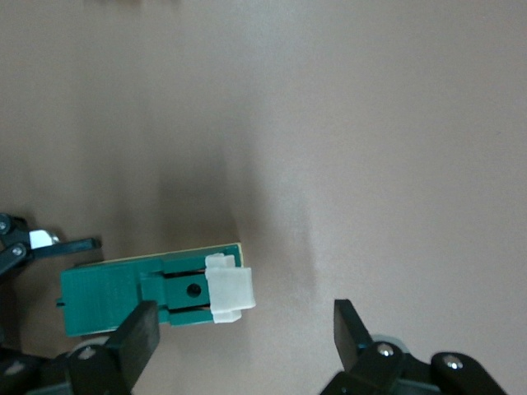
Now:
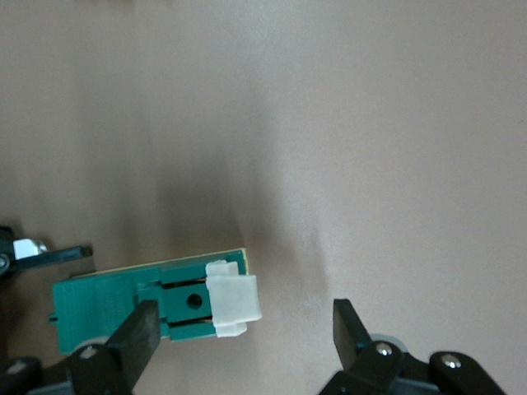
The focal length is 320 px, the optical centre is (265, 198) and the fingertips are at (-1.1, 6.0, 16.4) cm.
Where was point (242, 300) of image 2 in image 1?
[237, 290]
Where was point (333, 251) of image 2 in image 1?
[322, 247]
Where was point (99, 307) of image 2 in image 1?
[104, 294]
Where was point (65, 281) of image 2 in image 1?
[73, 268]
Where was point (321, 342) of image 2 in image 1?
[309, 332]
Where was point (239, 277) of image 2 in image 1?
[235, 269]
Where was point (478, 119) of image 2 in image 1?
[460, 129]
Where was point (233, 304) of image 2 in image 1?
[229, 294]
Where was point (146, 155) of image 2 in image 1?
[149, 154]
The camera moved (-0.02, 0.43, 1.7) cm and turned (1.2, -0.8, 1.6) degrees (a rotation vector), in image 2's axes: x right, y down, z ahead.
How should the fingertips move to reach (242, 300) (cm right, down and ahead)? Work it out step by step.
In image 1: (237, 290)
Lens distortion: small
Without the rotation = (237, 290) rotated by (-1.2, 0.8, -1.6) degrees = (244, 298)
Shift in x = 244 − 242 = 2 px, too small to triangulate
Estimated depth ≈ 16.6 cm
Right of the camera = (x − centre x) × depth ÷ focal length = (242 − 265) × 16.6 ÷ 320 = -1.2 cm
Down from the camera = (y − centre y) × depth ÷ focal length = (300 − 198) × 16.6 ÷ 320 = 5.3 cm
From the fingertips = (right, down, depth) − fingertips = (-1.2, 5.3, 16.6) − (-1.1, 6.0, 16.4) = (-0.1, -0.7, 0.2) cm
Is that point where the fingertips would close? yes
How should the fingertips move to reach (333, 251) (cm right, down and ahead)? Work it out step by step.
In image 1: (322, 247)
Lens distortion: small
Without the rotation = (322, 247) rotated by (-1.2, 0.8, -1.6) degrees = (328, 252)
Shift in x = 328 − 333 = -5 px, too small to triangulate
Estimated depth ≈ 22.9 cm
Right of the camera = (x − centre x) × depth ÷ focal length = (333 − 265) × 22.9 ÷ 320 = 4.9 cm
Down from the camera = (y − centre y) × depth ÷ focal length = (251 − 198) × 22.9 ÷ 320 = 3.8 cm
From the fingertips = (right, down, depth) − fingertips = (4.9, 3.8, 22.9) − (-1.1, 6.0, 16.4) = (6.0, -2.2, 6.5) cm
Is that point where the fingertips would close? no
